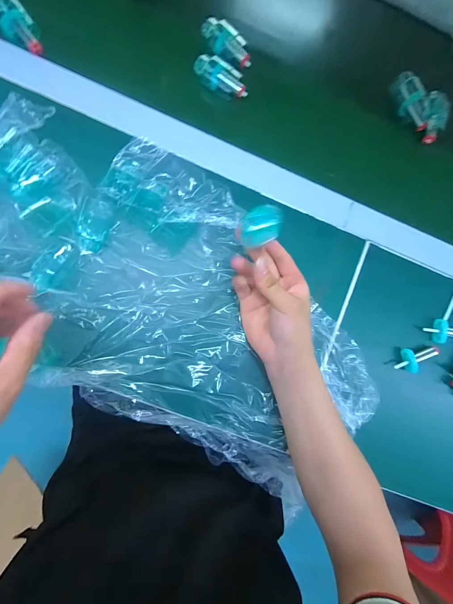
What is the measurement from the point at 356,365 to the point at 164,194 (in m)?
0.318

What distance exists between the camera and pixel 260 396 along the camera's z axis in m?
0.350

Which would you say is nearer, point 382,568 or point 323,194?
point 382,568

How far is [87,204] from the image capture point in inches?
12.83

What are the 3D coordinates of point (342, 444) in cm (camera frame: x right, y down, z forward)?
(13.0, 15.9, 31.6)

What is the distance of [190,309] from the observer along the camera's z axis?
1.076 ft

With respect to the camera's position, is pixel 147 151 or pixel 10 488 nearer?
pixel 147 151

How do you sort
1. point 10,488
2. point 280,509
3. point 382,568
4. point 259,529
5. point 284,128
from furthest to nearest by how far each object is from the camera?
point 10,488, point 284,128, point 280,509, point 259,529, point 382,568

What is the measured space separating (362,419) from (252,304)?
0.642 feet

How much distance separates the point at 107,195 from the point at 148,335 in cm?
16.7

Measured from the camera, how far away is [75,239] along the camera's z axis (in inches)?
12.92

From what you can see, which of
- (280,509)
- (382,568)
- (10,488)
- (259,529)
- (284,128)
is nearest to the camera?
(382,568)

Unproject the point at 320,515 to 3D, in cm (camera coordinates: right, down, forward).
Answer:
(10.5, 23.9, 31.7)

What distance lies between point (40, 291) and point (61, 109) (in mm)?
226

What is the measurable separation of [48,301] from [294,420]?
1.000 feet

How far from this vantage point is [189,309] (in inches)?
12.92

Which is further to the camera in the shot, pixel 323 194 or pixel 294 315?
pixel 323 194

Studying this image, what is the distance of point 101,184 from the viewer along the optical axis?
0.328 m

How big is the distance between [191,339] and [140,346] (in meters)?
0.058

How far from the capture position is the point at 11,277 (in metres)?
0.311

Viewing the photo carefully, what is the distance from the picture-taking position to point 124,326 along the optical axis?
305 mm

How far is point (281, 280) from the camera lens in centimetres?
33.0

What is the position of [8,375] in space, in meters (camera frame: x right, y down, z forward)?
(-0.161, 0.054, 0.209)
